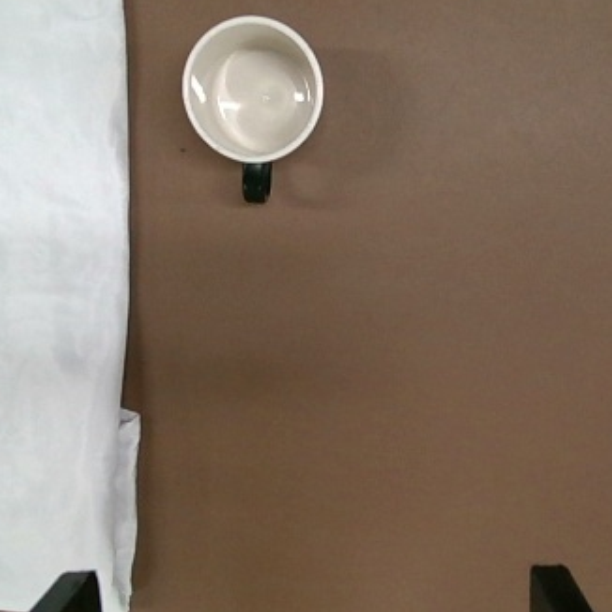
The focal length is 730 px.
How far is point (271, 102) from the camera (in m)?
0.569
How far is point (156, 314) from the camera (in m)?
0.604
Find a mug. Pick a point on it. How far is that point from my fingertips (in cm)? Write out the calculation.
Where the fingertips would meet: pixel (317, 580), depth ≈ 16.4 cm
Mug: pixel (254, 77), depth ≈ 56.6 cm
Forward = object depth − fingertip depth = 56.6 − 16.4 = 40.2 cm
Right of the fingertips ≈ -7.6 cm
Down from the fingertips ≈ -24.6 cm
Distance = √(forward² + right² + down²) = √(40.2² + (-7.6)² + (-24.6)²) = 47.7 cm
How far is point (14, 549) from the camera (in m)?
0.613
